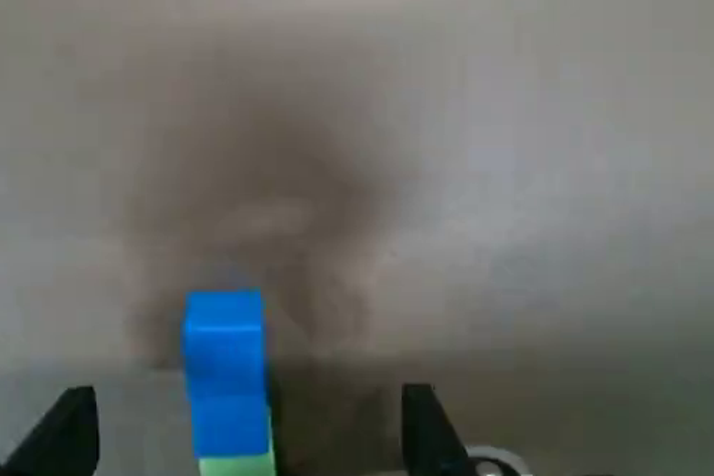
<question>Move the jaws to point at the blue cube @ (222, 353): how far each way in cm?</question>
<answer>Left by 0.6 cm, then up by 2.2 cm</answer>
